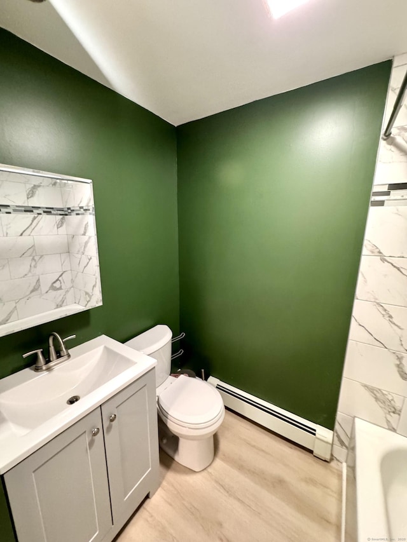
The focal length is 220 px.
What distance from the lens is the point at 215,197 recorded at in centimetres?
167

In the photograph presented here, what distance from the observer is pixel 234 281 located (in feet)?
5.58

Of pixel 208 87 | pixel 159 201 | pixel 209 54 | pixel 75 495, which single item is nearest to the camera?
pixel 75 495

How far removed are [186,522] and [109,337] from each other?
1.09 m

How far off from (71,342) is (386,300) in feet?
5.88

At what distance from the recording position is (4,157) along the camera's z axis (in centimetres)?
98

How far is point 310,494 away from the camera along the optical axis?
4.21ft

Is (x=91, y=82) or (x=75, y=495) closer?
(x=75, y=495)

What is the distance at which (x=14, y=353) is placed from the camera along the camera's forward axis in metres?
1.07

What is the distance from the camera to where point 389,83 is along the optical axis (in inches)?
42.1

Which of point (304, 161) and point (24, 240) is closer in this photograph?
point (24, 240)

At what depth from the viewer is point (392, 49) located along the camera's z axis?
3.29 ft

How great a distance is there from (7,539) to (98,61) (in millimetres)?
1958

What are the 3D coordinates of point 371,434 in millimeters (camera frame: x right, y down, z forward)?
(955, 935, 1247)

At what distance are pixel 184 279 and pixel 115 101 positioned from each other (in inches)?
52.9

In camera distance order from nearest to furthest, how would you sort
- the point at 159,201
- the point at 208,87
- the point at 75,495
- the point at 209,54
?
1. the point at 75,495
2. the point at 209,54
3. the point at 208,87
4. the point at 159,201

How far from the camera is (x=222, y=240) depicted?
1.70m

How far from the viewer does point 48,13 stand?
85cm

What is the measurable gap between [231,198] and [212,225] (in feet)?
0.82

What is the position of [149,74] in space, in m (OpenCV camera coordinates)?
(-0.29, -1.07, 1.18)

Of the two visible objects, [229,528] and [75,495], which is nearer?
[75,495]

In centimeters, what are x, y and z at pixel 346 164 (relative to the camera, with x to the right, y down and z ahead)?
(79, -59, 121)

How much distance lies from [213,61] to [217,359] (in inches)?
78.7
